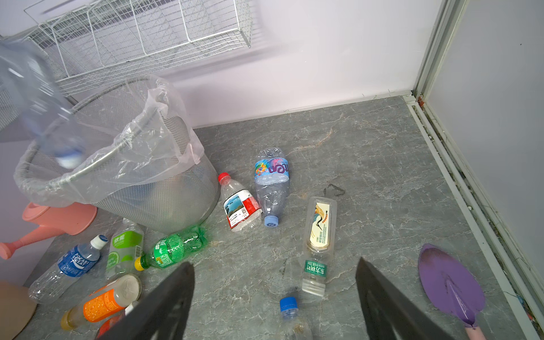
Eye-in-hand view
### The purple trowel vs. the colourful label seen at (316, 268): which is farther from the gripper fingertips?
purple trowel

### Relative to the green bottle, is the gripper on the right or the left in this photo?
right

